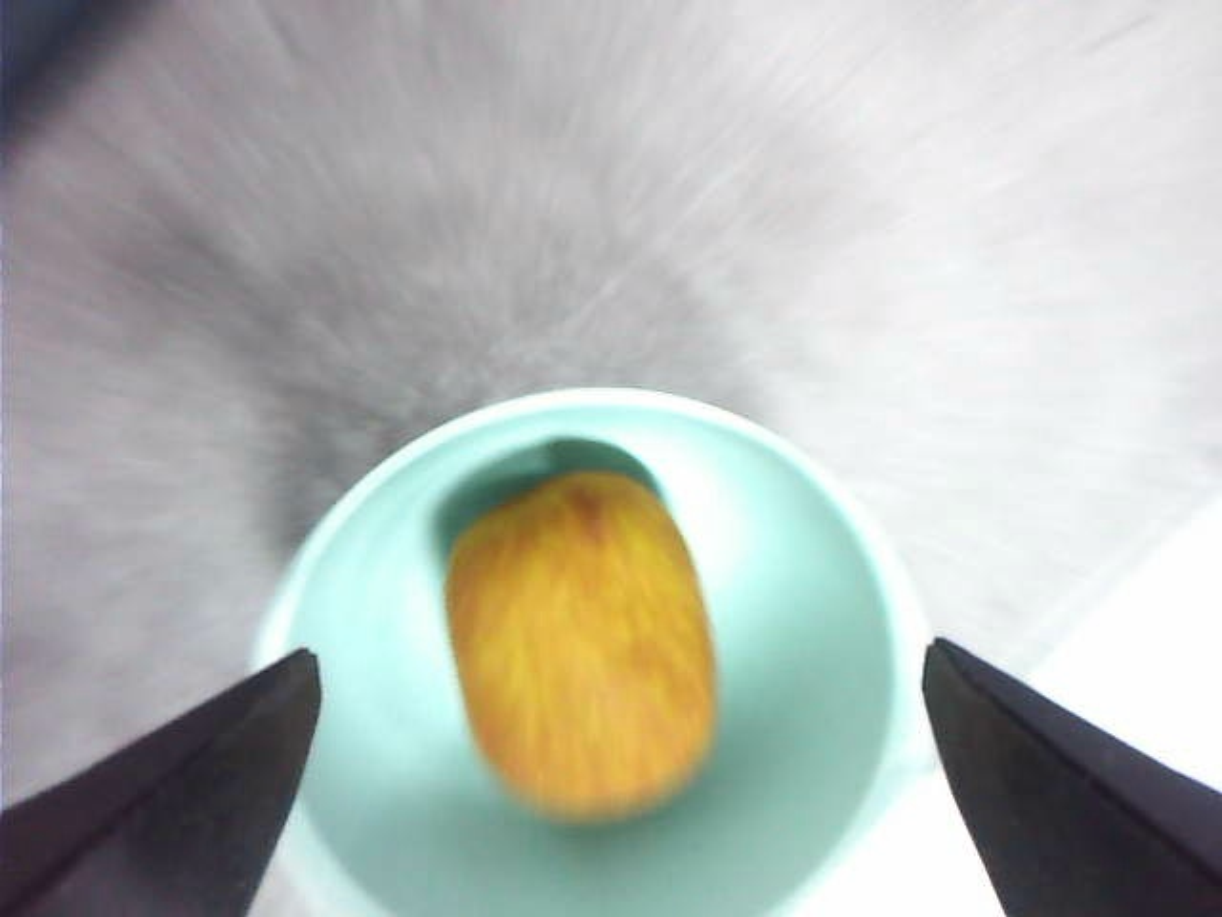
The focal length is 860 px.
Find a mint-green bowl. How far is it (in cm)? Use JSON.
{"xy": [405, 826], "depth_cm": 18.1}
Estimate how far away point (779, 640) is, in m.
0.197
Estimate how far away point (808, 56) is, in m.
0.189
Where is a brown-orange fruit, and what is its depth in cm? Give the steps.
Position in the image: (579, 625)
Opposite edges: (459, 674), (707, 621)
Apparent size = sqrt((707 - 459)^2 + (674 - 621)^2) = 254 px
Physical size ≈ 5.1 cm
Depth = focal length * physical size / apparent size = 860 * 5.1 / 254 = 17.3 cm
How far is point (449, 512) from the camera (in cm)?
20.0
